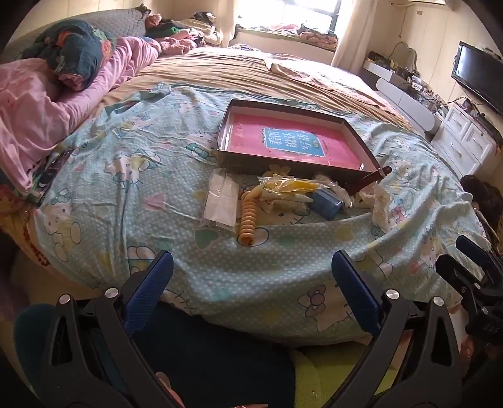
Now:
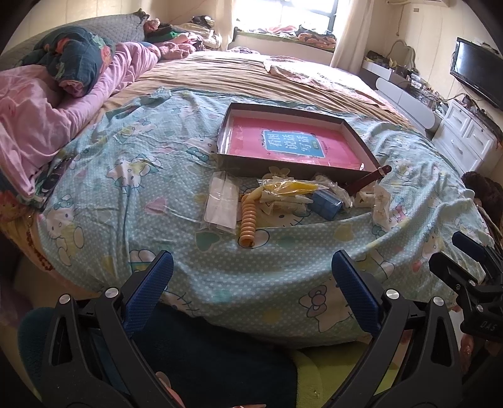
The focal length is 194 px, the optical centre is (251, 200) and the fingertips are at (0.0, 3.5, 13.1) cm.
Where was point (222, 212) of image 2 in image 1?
[222, 210]
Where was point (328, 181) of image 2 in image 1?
[328, 180]
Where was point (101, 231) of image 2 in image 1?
[98, 226]
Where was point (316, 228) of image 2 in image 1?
[316, 227]
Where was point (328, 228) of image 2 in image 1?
[328, 228]
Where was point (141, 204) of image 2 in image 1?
[139, 200]
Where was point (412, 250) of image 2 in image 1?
[411, 251]
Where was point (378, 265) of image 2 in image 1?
[377, 265]
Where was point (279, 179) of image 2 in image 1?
[279, 178]
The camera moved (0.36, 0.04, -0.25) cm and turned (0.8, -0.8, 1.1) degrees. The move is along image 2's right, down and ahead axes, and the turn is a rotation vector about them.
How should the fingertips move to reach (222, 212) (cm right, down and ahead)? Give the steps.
In image 1: (222, 210)
Lens distortion: small
Without the rotation = (222, 210) rotated by (-0.8, 0.8, -1.1) degrees = (225, 213)
Disparity in x = 225 - 222 = 3 px, too small to triangulate
Depth by eye: about 23.2 cm
Right of the camera = (x - centre x) * depth / focal length = (222 - 251) * 23.2 / 194 = -3.5 cm
Down from the camera = (y - centre y) * depth / focal length = (212 - 200) * 23.2 / 194 = 1.4 cm
From the fingertips = (right, down, depth) - fingertips = (-3.5, 1.4, 23.2) - (0.0, 3.5, 13.1) = (-3.5, -2.1, 10.1) cm
Between the fingers? no
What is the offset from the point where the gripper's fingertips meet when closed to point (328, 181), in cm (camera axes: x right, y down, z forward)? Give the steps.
In image 1: (328, 180)
Lens distortion: small
Without the rotation = (328, 180) rotated by (-0.8, 0.8, -1.1) degrees = (331, 181)
Disparity in x = 331 - 328 = 3 px, too small to triangulate
Depth by eye: about 27.9 cm
Right of the camera: about 11.8 cm
Down from the camera: about -2.9 cm
From the fingertips = (right, down, depth) - fingertips = (11.8, -2.9, 27.9) - (0.0, 3.5, 13.1) = (11.8, -6.4, 14.8) cm
Between the fingers? no
